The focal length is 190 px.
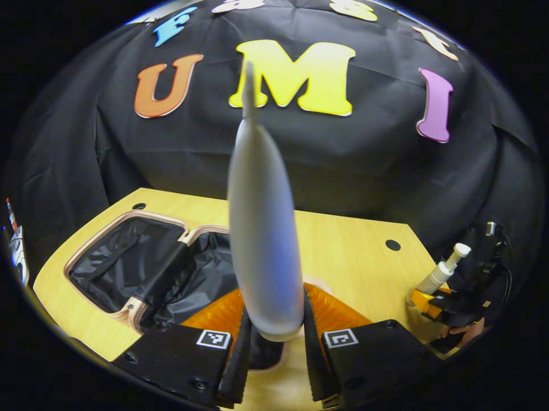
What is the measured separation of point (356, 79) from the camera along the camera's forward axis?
328 mm

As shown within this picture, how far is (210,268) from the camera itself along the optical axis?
12.41 inches

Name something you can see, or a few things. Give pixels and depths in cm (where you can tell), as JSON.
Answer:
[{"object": "suitcase", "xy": [145, 268], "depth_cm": 25.0}, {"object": "wooden table", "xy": [351, 251], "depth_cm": 40.1}, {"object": "slim white tube", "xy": [264, 240], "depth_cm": 7.5}, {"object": "white pump bottle", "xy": [440, 274]}]

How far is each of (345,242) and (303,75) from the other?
51.2 centimetres

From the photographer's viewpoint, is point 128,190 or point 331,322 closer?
point 331,322

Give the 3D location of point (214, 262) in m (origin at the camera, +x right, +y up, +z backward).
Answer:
(-0.120, -0.129, -0.331)

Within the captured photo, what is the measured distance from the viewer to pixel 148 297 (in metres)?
0.187

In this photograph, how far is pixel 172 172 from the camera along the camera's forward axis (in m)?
0.566

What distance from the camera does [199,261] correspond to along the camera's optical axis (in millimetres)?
324

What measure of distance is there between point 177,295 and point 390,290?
41.4 centimetres

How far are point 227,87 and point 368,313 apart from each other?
0.697 meters

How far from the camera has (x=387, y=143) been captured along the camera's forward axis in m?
0.399

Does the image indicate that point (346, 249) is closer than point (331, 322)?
No

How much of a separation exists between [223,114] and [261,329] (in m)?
0.534

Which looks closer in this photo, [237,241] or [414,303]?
[237,241]

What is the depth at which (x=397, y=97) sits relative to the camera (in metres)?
0.324

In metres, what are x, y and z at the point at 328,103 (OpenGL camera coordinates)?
(0.135, 0.297, -0.380)

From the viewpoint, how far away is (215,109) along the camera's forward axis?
1.426ft
